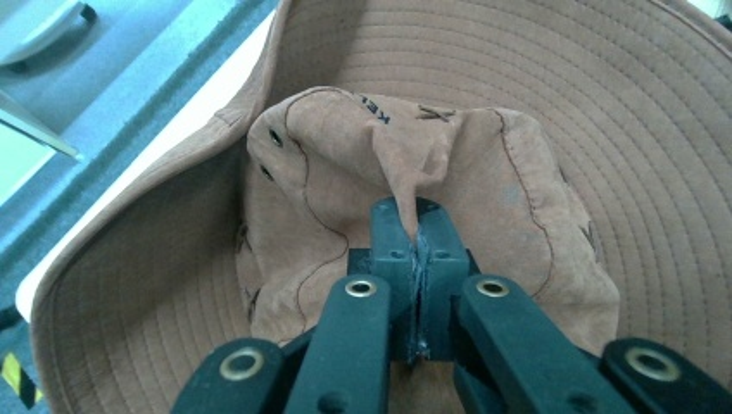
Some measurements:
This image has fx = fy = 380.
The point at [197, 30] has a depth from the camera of 137 cm.
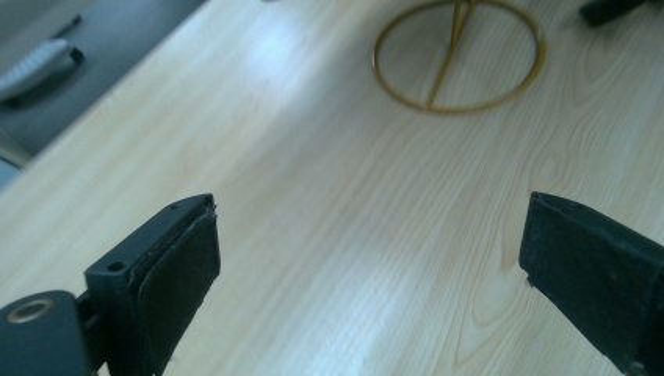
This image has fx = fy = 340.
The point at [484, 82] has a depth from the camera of 30 cm.
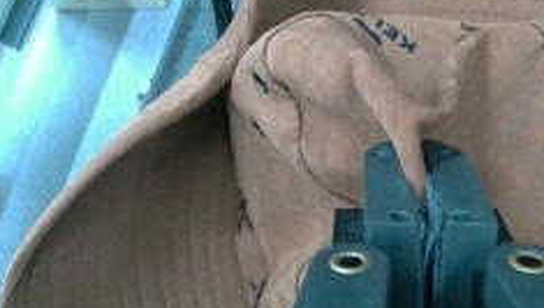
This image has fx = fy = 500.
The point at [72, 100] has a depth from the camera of 175 cm.
